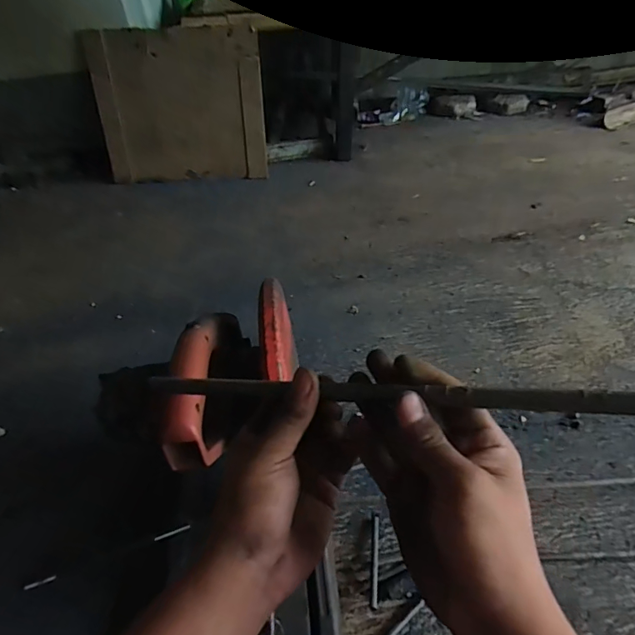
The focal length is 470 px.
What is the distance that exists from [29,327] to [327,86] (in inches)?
68.71

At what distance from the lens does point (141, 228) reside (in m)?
1.429

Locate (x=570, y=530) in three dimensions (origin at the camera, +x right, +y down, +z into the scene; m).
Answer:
(0.427, 0.360, 0.788)

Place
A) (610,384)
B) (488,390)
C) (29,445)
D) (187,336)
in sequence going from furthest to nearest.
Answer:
1. (29,445)
2. (610,384)
3. (187,336)
4. (488,390)

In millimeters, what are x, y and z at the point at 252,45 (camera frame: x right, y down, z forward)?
(-227, -954, 1636)

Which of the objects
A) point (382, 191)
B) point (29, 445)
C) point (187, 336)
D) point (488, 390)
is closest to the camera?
point (488, 390)

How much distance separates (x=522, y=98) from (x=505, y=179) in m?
0.787

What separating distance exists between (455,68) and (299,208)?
123.4cm

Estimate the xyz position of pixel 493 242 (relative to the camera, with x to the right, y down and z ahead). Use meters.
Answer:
(0.557, -0.238, 1.475)

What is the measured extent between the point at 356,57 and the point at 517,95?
37.87 inches

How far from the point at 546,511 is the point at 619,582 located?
13.6 centimetres

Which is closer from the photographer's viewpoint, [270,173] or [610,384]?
[610,384]

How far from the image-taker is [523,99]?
7.381 ft

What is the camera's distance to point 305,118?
2211 mm

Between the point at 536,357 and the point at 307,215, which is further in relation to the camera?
the point at 307,215

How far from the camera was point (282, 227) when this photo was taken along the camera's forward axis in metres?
1.554

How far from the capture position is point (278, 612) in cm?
63.6

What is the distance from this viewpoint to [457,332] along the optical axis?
116.5 centimetres

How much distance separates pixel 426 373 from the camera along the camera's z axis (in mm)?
261

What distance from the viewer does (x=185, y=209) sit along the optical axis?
1537 mm

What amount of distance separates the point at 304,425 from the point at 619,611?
28.76 inches

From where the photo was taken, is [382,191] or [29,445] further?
[382,191]

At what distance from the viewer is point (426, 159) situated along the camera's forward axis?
1.927m
